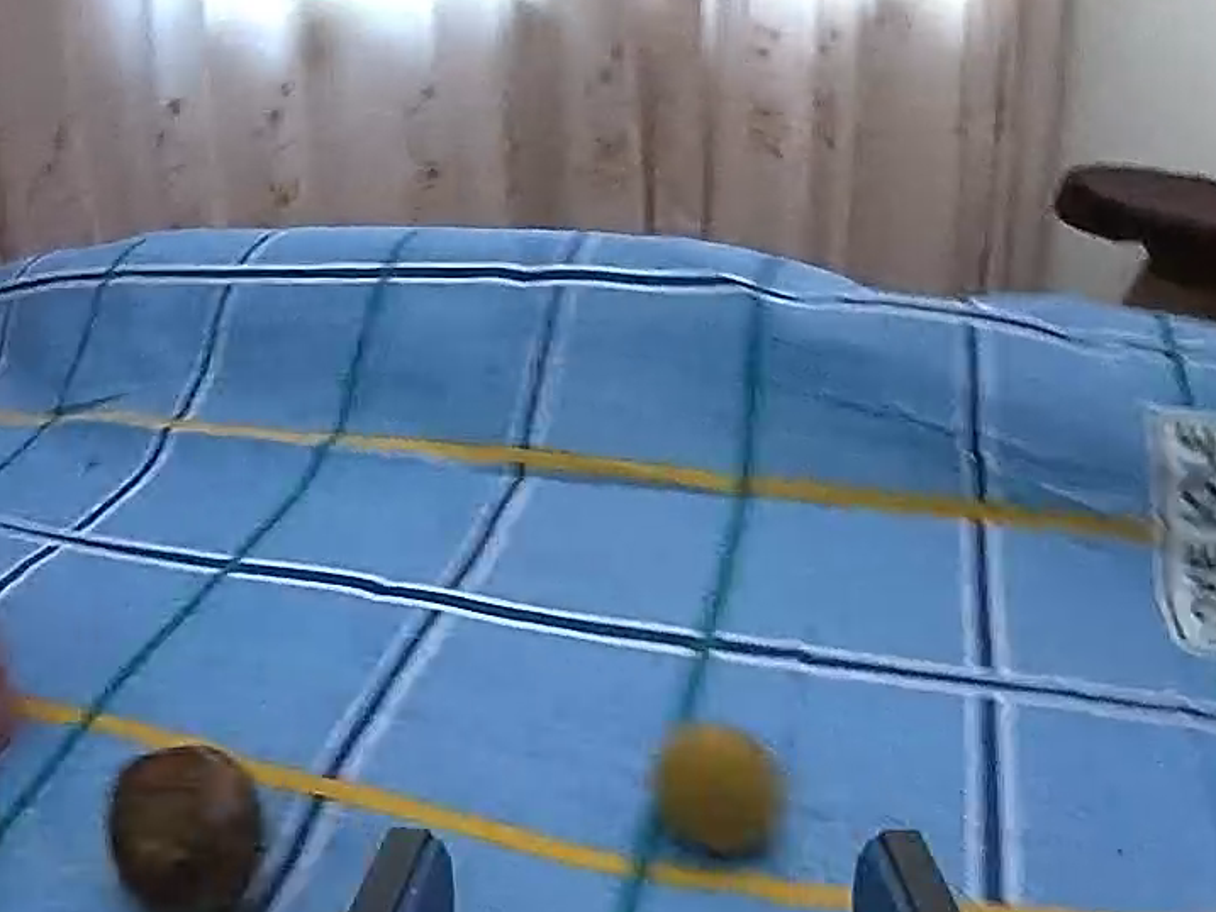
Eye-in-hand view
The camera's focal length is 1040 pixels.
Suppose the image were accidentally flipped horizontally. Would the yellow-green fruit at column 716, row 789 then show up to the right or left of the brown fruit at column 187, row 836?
Left.
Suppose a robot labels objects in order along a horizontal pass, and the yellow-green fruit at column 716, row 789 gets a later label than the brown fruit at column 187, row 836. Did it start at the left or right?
Left.
